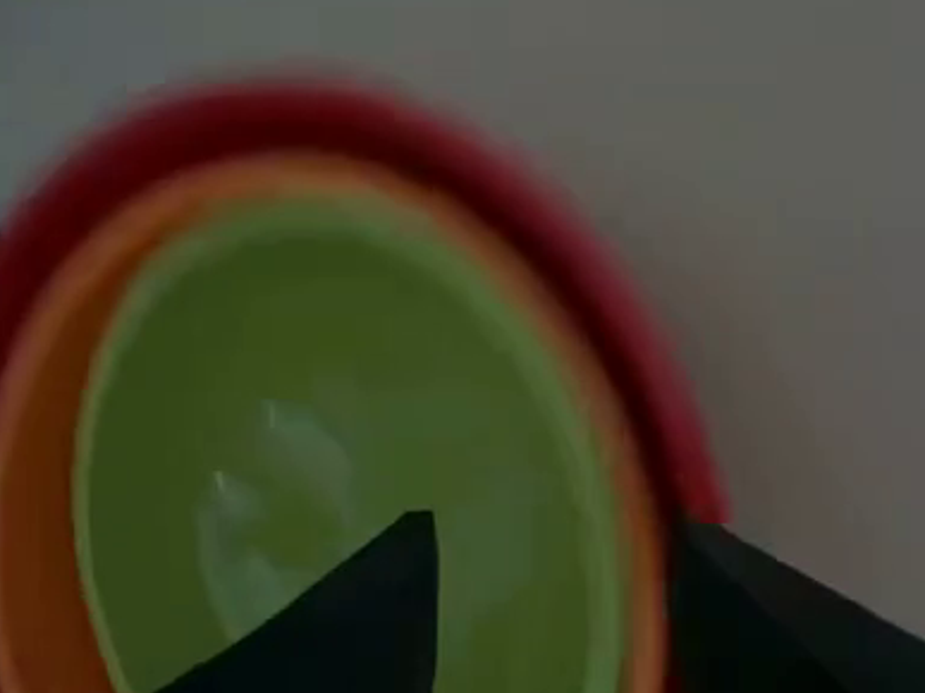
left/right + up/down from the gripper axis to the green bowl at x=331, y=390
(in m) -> It's 0.05 m left and 0.02 m down.
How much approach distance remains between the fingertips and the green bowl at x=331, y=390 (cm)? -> 12 cm or so.
